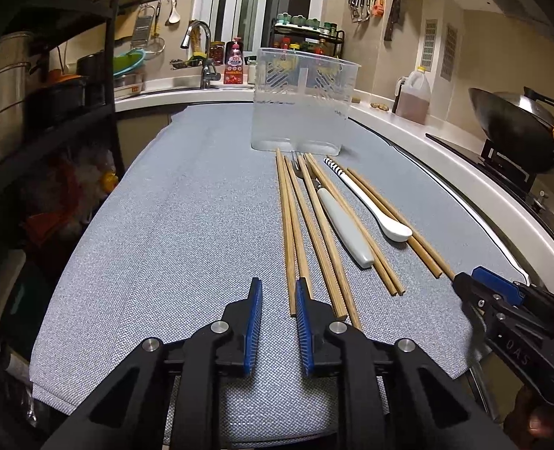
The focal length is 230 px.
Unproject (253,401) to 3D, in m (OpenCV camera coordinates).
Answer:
(-0.011, 0.079, 0.078)

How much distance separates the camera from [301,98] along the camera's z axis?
0.287m

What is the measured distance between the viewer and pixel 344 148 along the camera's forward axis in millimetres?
381

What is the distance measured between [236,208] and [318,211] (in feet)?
0.237

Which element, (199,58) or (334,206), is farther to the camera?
(199,58)

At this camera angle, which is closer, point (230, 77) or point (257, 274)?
point (257, 274)

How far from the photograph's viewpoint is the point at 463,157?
330 mm

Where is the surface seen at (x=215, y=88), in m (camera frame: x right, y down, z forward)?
(-0.324, -0.718, 0.996)

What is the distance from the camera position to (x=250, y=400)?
0.078 m

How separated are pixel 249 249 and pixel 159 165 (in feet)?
0.632

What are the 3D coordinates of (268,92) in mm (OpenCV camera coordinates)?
(-13, -184, 277)

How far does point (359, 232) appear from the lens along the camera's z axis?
0.172 m

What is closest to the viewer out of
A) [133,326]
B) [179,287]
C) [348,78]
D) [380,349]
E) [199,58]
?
[380,349]

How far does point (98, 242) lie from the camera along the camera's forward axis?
0.141m

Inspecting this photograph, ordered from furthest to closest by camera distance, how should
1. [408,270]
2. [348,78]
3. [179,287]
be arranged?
1. [348,78]
2. [408,270]
3. [179,287]

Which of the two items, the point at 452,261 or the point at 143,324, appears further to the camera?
the point at 452,261

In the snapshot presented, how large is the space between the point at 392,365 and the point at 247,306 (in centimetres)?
6.4

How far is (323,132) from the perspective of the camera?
1.067 ft

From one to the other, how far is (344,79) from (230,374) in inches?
14.05

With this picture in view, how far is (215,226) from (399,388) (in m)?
0.161

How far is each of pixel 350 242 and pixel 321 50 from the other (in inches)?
49.22

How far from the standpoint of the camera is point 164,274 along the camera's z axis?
0.427ft

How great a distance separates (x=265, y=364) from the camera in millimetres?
95
